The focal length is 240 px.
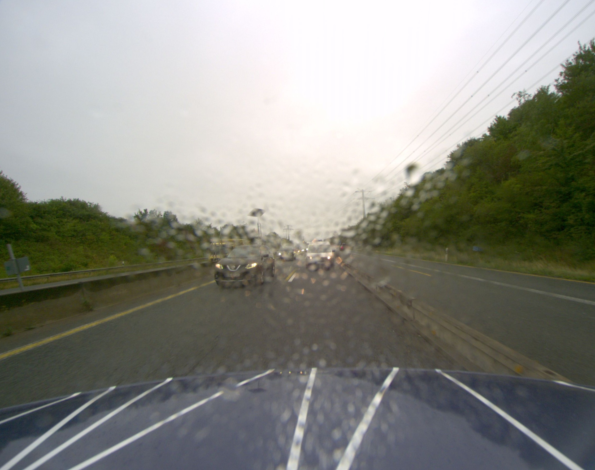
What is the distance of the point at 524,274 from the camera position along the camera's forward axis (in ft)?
32.8

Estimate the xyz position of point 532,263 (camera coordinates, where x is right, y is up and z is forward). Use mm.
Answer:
(12408, -1514, 11744)

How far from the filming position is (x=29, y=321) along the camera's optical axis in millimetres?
5430

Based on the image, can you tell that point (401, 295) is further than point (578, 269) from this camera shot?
No

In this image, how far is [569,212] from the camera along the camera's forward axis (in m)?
11.1

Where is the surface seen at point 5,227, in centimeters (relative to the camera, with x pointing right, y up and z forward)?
(-2936, 67, 2684)

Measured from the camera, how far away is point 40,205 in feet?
116

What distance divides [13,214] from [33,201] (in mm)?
11020

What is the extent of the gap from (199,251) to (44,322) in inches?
2252

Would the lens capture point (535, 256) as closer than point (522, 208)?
Yes

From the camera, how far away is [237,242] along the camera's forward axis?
94.8ft

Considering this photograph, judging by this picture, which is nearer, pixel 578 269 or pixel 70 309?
pixel 70 309

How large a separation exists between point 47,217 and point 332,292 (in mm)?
44849

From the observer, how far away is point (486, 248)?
657 inches

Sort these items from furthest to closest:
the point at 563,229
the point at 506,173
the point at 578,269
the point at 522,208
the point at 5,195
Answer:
the point at 5,195, the point at 506,173, the point at 522,208, the point at 563,229, the point at 578,269

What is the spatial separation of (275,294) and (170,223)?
58.0m

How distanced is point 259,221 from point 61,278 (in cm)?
2021

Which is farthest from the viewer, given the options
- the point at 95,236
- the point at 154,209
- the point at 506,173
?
the point at 154,209

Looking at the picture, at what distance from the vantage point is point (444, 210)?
22.0 meters

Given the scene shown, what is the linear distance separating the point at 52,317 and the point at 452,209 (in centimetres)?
2583

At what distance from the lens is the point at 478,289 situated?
760 centimetres

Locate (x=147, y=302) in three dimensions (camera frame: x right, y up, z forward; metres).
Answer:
(-4.88, -2.24, 8.21)

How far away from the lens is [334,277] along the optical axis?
39.8 feet
